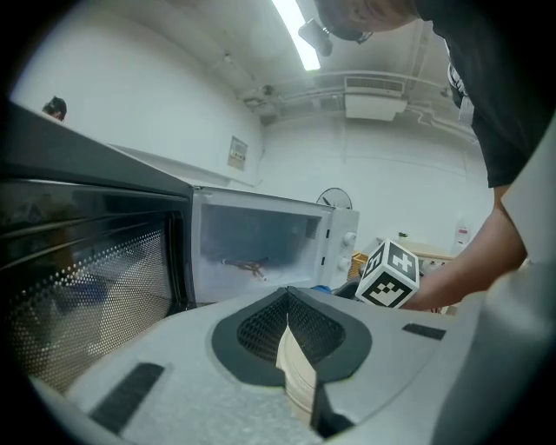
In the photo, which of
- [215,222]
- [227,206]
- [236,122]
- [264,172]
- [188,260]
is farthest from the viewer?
[264,172]

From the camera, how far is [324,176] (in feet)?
7.305

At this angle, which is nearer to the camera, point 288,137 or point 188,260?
point 188,260

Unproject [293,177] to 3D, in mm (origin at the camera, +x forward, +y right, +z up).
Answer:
(2450, 212, 865)

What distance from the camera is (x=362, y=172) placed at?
196.8cm

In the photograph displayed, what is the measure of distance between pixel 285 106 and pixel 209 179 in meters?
2.091

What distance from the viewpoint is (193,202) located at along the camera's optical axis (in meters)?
0.201

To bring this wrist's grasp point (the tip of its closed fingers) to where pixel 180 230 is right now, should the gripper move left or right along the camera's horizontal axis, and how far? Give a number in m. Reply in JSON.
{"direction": "left", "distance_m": 0.153}

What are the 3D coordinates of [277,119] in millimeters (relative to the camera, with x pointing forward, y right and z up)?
(2449, -101, 2257)

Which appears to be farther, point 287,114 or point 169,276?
point 287,114

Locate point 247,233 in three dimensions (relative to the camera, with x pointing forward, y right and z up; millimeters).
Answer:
(494, -134, -41)

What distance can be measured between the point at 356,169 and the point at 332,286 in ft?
7.509

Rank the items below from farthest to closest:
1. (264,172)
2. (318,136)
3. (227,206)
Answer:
(264,172) → (318,136) → (227,206)

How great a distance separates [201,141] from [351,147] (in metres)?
2.415

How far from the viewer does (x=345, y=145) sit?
6.694ft

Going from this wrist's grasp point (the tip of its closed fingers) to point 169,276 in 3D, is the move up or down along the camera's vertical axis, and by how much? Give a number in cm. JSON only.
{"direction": "down", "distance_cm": 2.4}

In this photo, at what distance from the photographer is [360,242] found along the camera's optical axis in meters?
2.036

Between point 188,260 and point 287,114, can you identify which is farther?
point 287,114

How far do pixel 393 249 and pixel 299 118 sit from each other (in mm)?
3103

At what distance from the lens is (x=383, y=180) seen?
183.5 centimetres

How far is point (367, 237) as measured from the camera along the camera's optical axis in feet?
6.509

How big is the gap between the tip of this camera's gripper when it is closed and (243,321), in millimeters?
56

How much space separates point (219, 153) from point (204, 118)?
57.1cm

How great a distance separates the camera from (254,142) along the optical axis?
2478 mm

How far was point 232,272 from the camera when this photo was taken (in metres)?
0.354

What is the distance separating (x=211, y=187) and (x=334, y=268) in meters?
0.356

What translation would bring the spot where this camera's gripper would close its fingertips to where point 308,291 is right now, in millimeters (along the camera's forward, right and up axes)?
(-15, 13, 0)
